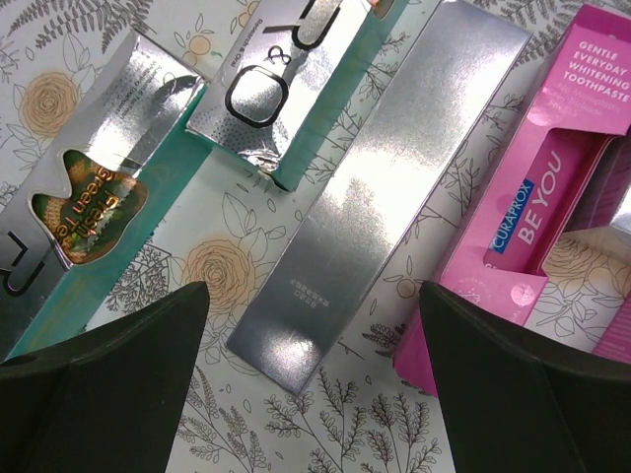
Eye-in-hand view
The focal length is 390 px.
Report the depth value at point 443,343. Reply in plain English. From where the picture was taken, point 443,343 is about 121 mm away.
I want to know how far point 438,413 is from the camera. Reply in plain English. The z-distance from the camera to point 438,413 is 184 mm.
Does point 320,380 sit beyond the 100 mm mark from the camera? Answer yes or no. Yes
